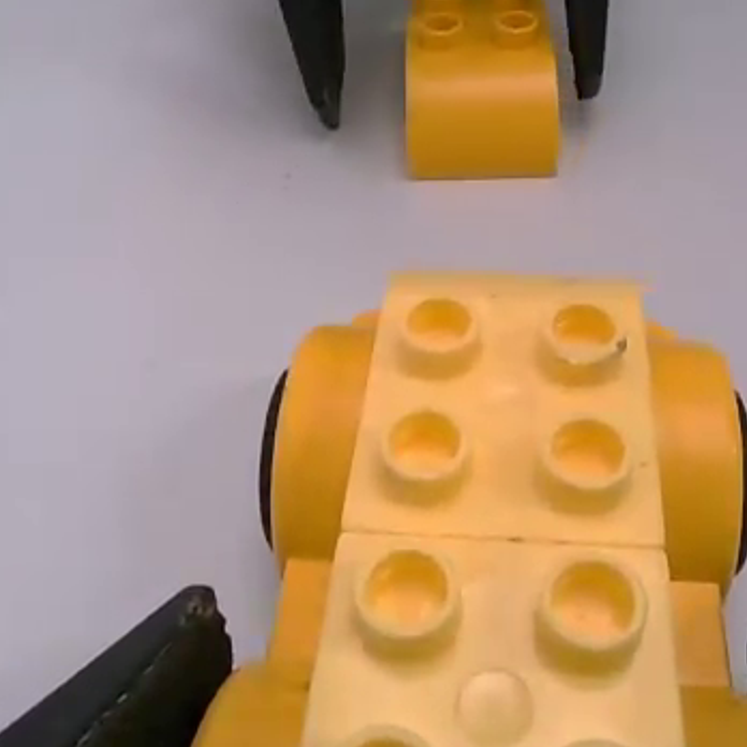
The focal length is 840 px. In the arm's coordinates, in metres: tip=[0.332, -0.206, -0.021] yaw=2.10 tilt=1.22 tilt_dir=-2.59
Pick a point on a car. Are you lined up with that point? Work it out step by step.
Car: at (509, 434)
Spot straight below the gripper: (477, 638)
Offset right in the image ≈ 0.005 m
Offset up in the image ≈ 0.012 m
Image right, in the arm's axes = (cos(yaw), sin(yaw)) = (cos(2.10), sin(2.10)) = (-0.505, 0.863)
Image up, in the arm's axes = (-sin(yaw), cos(yaw)) = (-0.863, -0.505)
Move = offset right × image right + offset up × image up = 0.005 × (-0.505, 0.863) + 0.012 × (-0.863, -0.505) = (-0.013, -0.002) m
New position = tip + move = (0.332, -0.206) + (-0.013, -0.002) = (0.319, -0.208) m
Distance to move = √((-0.013)² + (-0.002)²) = 0.013 m
Lined up (within 0.02 m)? 0.013 < 0.02, so yes
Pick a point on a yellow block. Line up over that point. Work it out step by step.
Yellow block: at (481, 112)
Spot straight below the gripper: (477, 638)
Offset right in the image ≈ 0.001 m
Offset up in the image ≈ 0.113 m
Image right, in the arm's axes = (cos(yaw), sin(yaw)) = (cos(2.10), sin(2.10)) = (-0.505, 0.863)
Image up, in the arm's axes = (-sin(yaw), cos(yaw)) = (-0.863, -0.505)
Move = offset right × image right + offset up × image up = 0.001 × (-0.505, 0.863) + 0.113 × (-0.863, -0.505) = (-0.098, -0.056) m
New position = tip + move = (0.332, -0.206) + (-0.098, -0.056) = (0.234, -0.262) m
Distance to move = √((-0.098)² + (-0.056)²) = 0.113 m
Already lined up (within 0.02 m)? 0.113 ≥ 0.02, so no
